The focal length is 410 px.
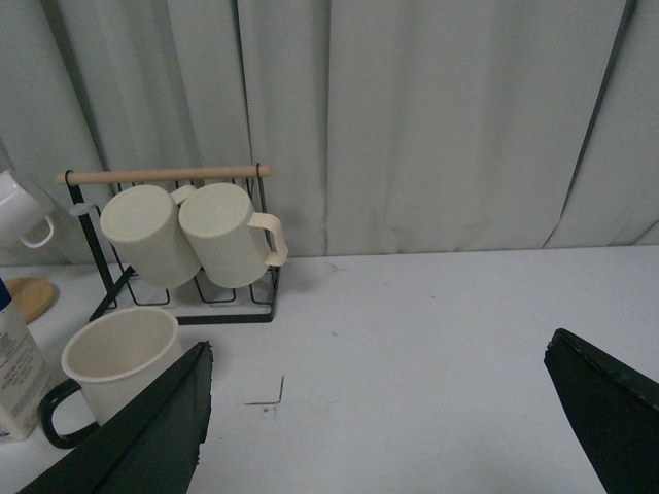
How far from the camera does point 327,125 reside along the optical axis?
502mm

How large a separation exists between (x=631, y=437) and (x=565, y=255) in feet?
2.06

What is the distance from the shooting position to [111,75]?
0.47m

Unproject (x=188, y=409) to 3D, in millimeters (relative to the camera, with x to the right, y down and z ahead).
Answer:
(-29, 33, 84)

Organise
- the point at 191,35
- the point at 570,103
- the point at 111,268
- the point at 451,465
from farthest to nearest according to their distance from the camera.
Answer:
the point at 111,268 > the point at 570,103 > the point at 191,35 > the point at 451,465

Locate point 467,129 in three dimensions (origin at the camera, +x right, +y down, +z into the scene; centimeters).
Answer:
(17.2, -15.4, 51.1)

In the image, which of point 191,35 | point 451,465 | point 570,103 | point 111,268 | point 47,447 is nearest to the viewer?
point 451,465

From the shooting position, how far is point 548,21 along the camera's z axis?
17.38 inches

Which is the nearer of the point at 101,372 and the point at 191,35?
the point at 101,372

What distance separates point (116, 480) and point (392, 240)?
575 mm

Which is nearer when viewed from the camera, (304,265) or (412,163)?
(412,163)

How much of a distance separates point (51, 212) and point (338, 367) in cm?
45.5

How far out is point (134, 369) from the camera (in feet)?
1.08

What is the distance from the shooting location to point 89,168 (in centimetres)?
53.0

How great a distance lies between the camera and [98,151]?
0.53 metres

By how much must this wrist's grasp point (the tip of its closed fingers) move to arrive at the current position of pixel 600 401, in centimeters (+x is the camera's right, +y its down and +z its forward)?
(4.6, 0.8, -1.9)

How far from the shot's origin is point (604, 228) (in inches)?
24.09

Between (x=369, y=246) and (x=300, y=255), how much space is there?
10.7 centimetres

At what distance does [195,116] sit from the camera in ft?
1.61

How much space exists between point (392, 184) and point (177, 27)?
1.030 ft

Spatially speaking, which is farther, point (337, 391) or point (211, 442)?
point (337, 391)

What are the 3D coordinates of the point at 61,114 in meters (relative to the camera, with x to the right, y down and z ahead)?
(-0.323, -0.165, 0.488)

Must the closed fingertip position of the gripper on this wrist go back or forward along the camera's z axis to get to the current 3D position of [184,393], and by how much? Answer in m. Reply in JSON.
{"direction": "back", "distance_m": 0.018}

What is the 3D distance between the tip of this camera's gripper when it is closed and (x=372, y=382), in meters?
0.34

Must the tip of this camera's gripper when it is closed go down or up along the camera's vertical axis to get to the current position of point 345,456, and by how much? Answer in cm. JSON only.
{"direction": "down", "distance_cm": 15.5}

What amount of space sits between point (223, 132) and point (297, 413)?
0.34m

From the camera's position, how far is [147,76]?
47.0 centimetres
